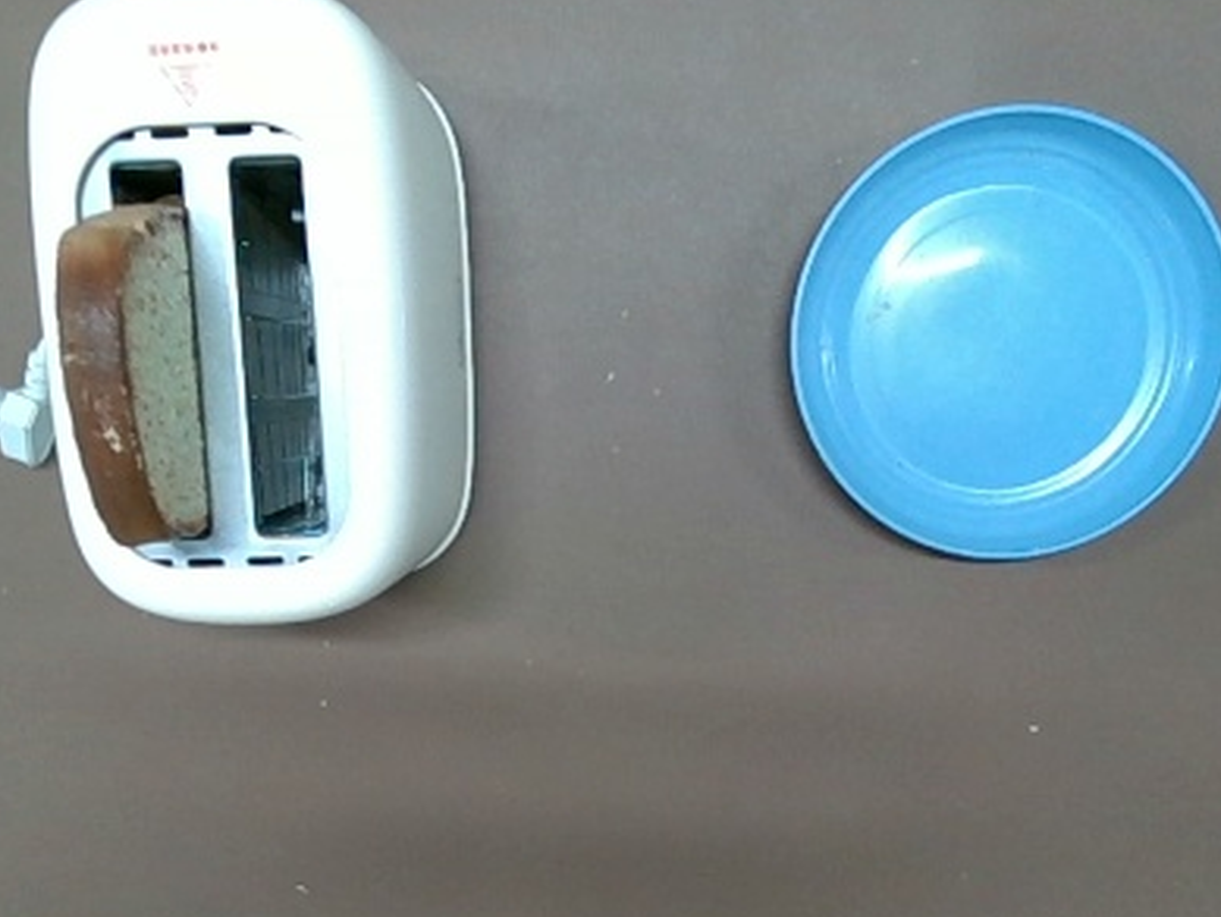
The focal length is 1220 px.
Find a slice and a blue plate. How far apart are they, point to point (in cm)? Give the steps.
Slice: pixel (120, 262), depth ≈ 35.3 cm
Blue plate: pixel (1015, 303), depth ≈ 55.1 cm
Gap in the image plane ≈ 33.4 cm
Depth gap = 55.1 − 35.3 = 19.8 cm
Straight-line distance = √(gap in the image plane² + depth gap²) = √(33.4² + 19.8²) = 38.8 cm
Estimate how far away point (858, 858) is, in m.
0.613
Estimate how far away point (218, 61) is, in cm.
39.6
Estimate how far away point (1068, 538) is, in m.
0.560
